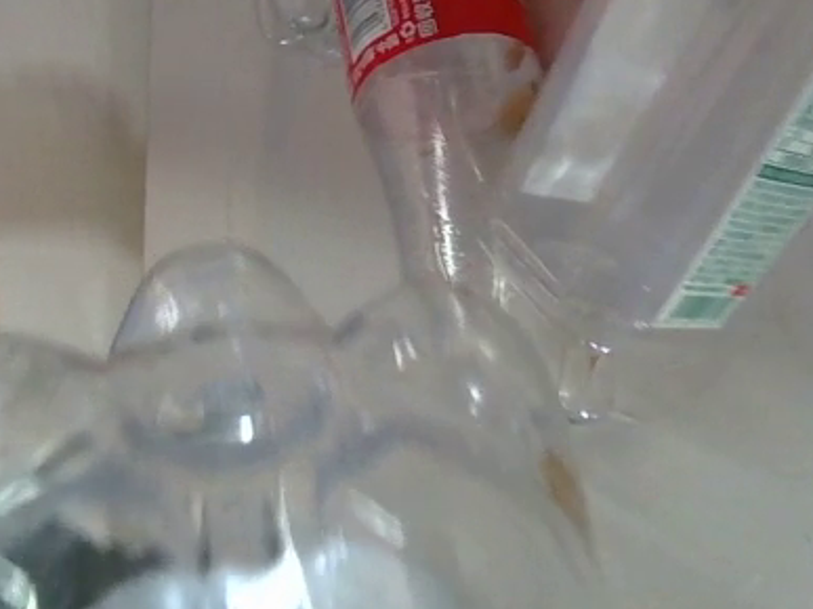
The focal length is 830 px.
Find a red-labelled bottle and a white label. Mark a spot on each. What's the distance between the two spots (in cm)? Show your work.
Red-labelled bottle: pixel (423, 3), depth ≈ 24.2 cm
White label: pixel (793, 171), depth ≈ 16.7 cm
Gap across the image ≈ 10.0 cm
Depth gap = 24.2 - 16.7 = 7.5 cm
Total distance = √(gap across the image² + depth gap²) = √(10.0² + 7.5²) = 12.5 cm
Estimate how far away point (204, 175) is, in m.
0.570
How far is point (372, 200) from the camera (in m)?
0.374
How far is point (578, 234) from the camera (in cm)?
18.6
